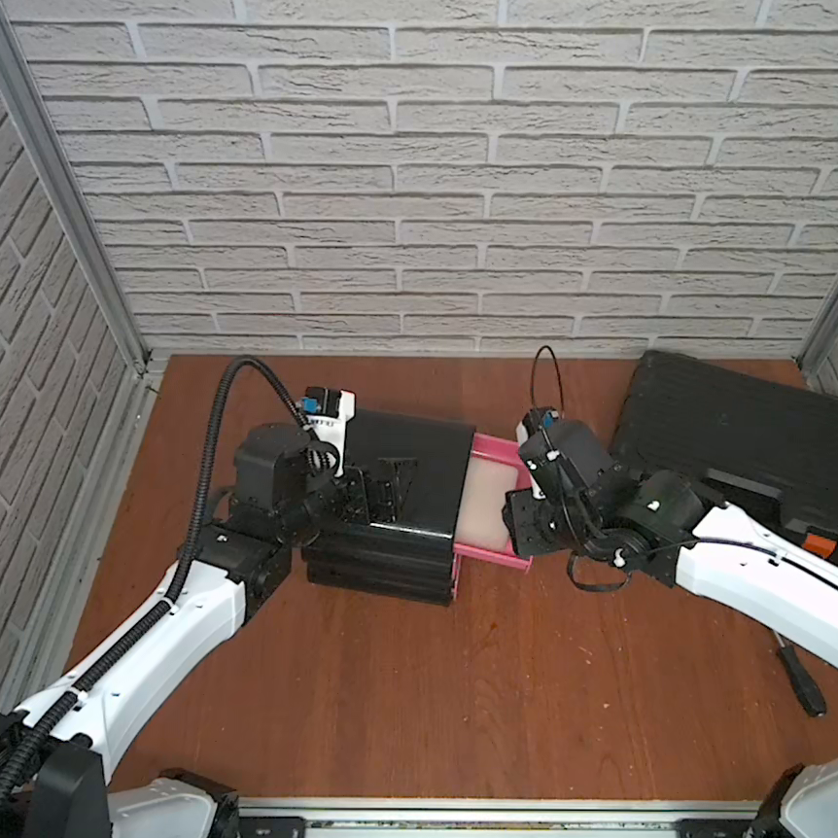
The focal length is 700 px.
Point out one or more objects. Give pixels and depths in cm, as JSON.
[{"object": "black drawer cabinet", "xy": [404, 550], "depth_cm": 81.2}]
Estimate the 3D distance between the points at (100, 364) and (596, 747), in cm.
94.4
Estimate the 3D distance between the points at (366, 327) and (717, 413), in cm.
59.2
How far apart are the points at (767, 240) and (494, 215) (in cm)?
43.4
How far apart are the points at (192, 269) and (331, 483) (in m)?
0.604
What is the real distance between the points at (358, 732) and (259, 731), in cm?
11.8
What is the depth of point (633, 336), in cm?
125.0
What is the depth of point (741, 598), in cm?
51.5
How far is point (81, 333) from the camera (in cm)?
109.7
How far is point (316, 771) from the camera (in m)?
0.812
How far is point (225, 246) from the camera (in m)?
1.108
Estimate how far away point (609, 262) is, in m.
1.134
